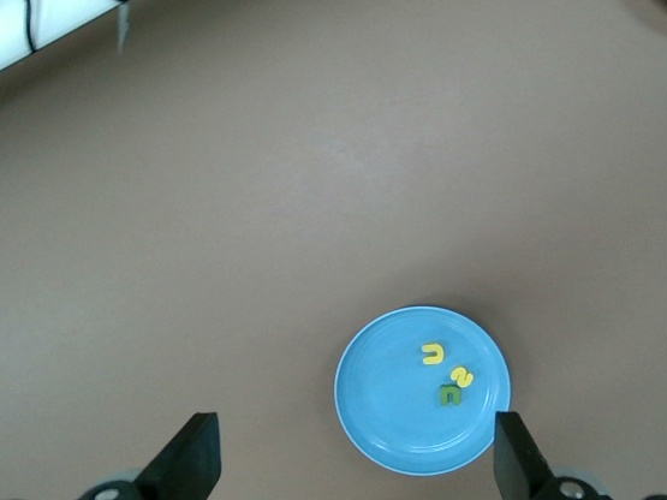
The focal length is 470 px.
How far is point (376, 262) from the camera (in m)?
0.536
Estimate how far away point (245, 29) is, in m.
0.517
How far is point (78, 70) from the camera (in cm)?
52.6
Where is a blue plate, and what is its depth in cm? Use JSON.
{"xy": [399, 411], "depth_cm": 54.5}
